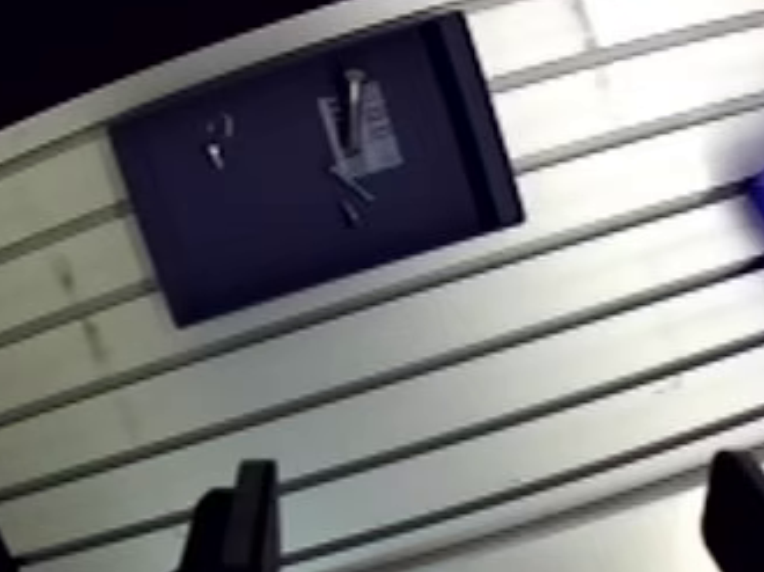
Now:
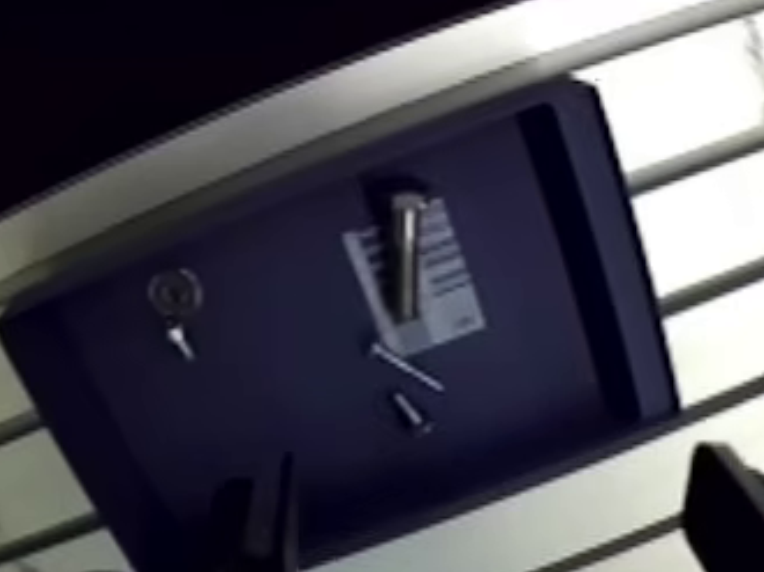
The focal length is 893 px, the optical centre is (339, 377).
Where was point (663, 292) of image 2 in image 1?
[516, 153]
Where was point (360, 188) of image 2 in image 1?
[329, 72]
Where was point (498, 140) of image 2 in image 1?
[409, 45]
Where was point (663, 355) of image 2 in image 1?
[512, 188]
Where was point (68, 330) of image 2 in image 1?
[147, 148]
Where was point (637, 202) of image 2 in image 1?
[502, 95]
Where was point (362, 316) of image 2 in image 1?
[326, 149]
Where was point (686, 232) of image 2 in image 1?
[535, 117]
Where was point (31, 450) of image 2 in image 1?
[108, 232]
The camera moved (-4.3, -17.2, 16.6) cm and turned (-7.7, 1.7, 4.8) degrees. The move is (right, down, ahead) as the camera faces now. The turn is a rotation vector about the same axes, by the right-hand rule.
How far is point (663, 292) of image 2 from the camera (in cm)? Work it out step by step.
In image 1: (516, 153)
Lens distortion: too large to triangulate
Depth by eye ≈ 31.5 cm
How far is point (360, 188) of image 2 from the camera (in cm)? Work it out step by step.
In image 1: (329, 72)
Lens distortion: too large to triangulate
Depth by eye ≈ 29.0 cm
